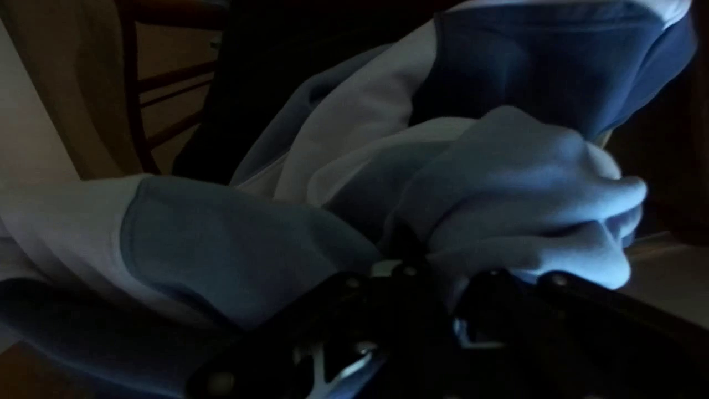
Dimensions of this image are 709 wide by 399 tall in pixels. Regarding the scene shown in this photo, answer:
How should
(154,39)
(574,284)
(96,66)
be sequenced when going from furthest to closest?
1. (154,39)
2. (96,66)
3. (574,284)

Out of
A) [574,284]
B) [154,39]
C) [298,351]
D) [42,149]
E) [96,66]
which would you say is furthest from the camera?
[42,149]

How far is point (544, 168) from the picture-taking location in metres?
0.137

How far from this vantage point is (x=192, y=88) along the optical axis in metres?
0.588

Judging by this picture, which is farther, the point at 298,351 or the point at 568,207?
the point at 568,207

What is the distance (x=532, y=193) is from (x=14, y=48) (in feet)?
4.453

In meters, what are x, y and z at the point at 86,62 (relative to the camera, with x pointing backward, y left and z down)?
(-0.440, 0.292, -0.151)

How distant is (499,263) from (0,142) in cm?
123.2

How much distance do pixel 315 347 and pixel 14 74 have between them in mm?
1308

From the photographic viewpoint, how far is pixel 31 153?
1.027 meters

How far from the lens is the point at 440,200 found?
143 millimetres

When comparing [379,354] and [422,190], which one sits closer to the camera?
[379,354]

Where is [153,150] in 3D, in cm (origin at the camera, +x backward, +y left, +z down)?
(-53.8, 26.9, -6.8)

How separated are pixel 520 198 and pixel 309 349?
86 millimetres

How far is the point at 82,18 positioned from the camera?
0.422 meters

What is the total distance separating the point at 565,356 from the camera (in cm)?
8.2

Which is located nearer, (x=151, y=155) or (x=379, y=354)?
(x=379, y=354)

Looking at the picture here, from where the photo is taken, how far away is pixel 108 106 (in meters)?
0.457

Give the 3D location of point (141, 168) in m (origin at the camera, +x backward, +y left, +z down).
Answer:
(-0.482, 0.255, -0.040)

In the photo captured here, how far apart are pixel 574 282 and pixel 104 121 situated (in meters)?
0.507

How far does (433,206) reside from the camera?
144mm

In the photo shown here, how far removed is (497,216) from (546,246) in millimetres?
19

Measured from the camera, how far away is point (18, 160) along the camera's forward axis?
99.5 cm
